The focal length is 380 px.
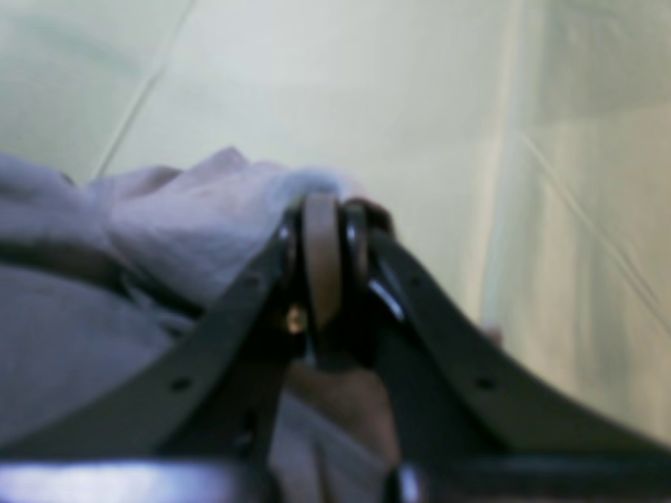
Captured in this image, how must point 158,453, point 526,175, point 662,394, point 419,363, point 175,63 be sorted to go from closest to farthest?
1. point 158,453
2. point 419,363
3. point 662,394
4. point 526,175
5. point 175,63

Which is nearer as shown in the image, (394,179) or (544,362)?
(544,362)

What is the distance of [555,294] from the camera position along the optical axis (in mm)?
197

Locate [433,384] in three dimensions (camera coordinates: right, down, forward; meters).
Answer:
(0.017, 0.023, 0.065)

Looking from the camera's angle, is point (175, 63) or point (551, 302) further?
point (175, 63)

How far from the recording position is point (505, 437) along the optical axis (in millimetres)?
48

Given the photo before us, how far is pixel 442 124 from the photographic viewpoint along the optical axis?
0.242 meters

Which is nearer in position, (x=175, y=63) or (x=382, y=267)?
(x=382, y=267)

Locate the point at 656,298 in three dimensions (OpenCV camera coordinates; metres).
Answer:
(0.163, 0.024, 0.192)

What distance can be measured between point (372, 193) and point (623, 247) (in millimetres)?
138

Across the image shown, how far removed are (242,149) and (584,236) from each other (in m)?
0.208

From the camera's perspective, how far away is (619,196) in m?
0.214

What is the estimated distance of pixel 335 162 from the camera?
0.238 metres

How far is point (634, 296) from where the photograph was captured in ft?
0.635

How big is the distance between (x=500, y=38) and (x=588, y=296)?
0.183m

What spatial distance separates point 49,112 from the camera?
271mm

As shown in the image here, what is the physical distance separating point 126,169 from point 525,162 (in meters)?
0.249

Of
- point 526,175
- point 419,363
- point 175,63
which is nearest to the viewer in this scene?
point 419,363

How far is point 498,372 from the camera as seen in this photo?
0.060 m

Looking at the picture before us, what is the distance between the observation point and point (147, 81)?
0.903 ft

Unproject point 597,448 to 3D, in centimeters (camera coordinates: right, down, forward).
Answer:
(3.2, 2.4, 4.6)

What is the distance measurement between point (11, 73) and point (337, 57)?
0.814 feet

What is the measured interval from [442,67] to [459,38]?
0.095ft
